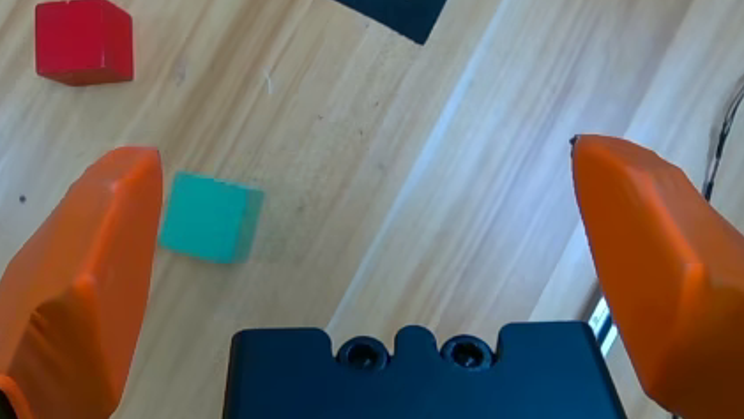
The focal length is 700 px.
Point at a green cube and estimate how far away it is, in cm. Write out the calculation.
Location: (205, 218)
Opposite edges: (201, 258), (221, 179)
Size in pixels = sqrt((221 - 201)^2 + (258 - 179)^2) = 81 px
Real size ≈ 4.1 cm
Depth = focal length * real size / size in pixels = 700 * 4.1 / 81 = 35.4 cm
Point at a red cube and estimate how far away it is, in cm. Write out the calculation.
Location: (85, 39)
Opposite edges: (36, 41), (131, 41)
Size in pixels = 131 - 36 = 95 px
Real size ≈ 5.1 cm
Depth = focal length * real size / size in pixels = 700 * 5.1 / 95 = 37.6 cm
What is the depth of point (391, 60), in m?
0.394
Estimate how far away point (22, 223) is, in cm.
41.1
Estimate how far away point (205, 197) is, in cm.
35.6
